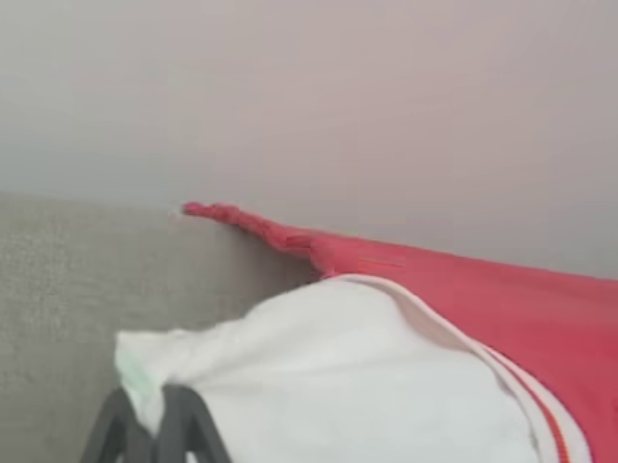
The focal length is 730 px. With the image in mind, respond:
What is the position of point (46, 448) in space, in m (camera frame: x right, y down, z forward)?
(-0.095, 0.079, 0.248)

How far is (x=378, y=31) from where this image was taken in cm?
49.4

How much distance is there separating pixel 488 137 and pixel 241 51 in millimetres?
186

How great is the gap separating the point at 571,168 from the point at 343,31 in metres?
0.205

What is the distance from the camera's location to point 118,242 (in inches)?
14.01

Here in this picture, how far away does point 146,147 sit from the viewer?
1.733ft

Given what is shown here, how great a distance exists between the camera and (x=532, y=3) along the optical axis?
0.495 meters

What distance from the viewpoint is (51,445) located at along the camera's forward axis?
0.250 m

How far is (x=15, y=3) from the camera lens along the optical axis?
451 mm

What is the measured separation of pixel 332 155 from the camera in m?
0.550

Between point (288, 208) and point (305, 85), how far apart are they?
10.2 cm

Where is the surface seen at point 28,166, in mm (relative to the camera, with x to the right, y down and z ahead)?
(-207, -50, 527)

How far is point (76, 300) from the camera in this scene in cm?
31.3

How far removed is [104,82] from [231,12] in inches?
3.76

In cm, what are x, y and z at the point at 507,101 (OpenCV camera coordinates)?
(12.9, -8.4, 53.7)

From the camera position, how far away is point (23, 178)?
1.744ft

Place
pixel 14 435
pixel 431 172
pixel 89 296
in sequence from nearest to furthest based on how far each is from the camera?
1. pixel 14 435
2. pixel 89 296
3. pixel 431 172

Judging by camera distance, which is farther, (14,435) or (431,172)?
(431,172)

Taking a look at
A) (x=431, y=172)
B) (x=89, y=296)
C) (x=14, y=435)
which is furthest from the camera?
(x=431, y=172)

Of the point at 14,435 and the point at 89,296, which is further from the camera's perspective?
the point at 89,296

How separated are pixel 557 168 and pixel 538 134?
0.037 m

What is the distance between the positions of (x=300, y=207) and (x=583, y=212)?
216mm
